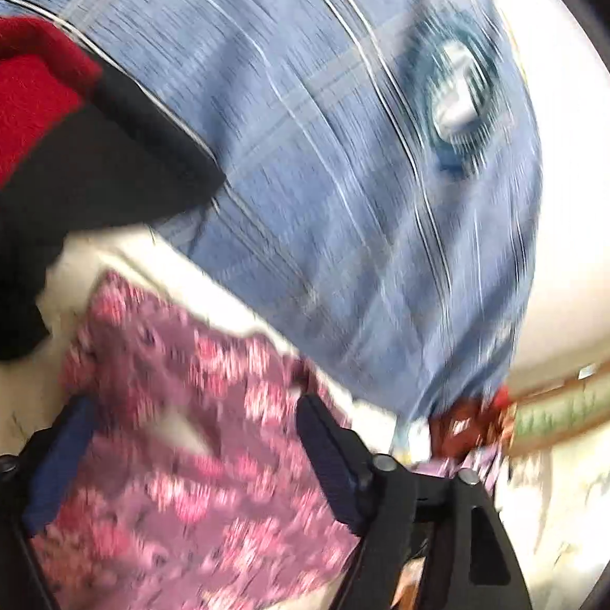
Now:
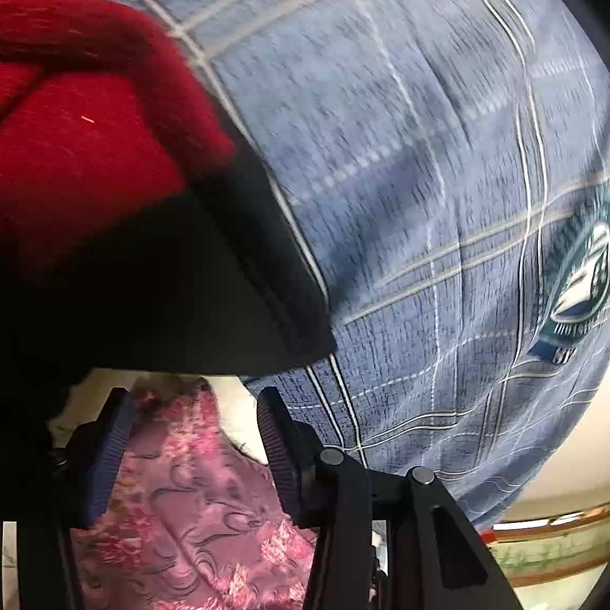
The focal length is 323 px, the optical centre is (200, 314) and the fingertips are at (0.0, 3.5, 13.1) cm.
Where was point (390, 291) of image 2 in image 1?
[261, 136]
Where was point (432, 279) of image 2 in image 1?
[297, 123]
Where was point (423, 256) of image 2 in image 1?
[277, 104]
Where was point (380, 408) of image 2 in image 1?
[310, 247]
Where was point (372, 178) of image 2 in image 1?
[209, 63]
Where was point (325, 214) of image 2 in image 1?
[187, 97]
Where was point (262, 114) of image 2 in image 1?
[124, 51]
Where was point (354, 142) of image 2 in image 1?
[188, 46]
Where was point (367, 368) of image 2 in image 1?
[276, 207]
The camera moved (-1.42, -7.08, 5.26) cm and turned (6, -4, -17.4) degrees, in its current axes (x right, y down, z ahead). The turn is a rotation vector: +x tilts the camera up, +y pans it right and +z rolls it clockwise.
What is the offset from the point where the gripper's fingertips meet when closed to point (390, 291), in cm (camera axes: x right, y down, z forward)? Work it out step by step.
Same point in image 1: (261, 136)
Lens distortion: too large to triangulate
Estimated depth ≈ 15.8 cm
Right of the camera ≈ 10.6 cm
Down from the camera ≈ -1.3 cm
Offset = (right, down, depth) - fingertips = (10.6, -1.3, 15.8) - (0.0, 3.5, 13.1) = (10.6, -4.8, 2.7) cm
Is that point where the fingertips would close? no
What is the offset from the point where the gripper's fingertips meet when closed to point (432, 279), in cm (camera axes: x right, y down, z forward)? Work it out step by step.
Same point in image 1: (297, 123)
Lens distortion: too large to triangulate
Estimated depth ≈ 14.8 cm
Right of the camera ≈ 13.2 cm
Down from the camera ≈ -2.0 cm
Offset = (right, down, depth) - fingertips = (13.2, -2.0, 14.8) - (0.0, 3.5, 13.1) = (13.2, -5.5, 1.7) cm
Is that point where the fingertips would close? no
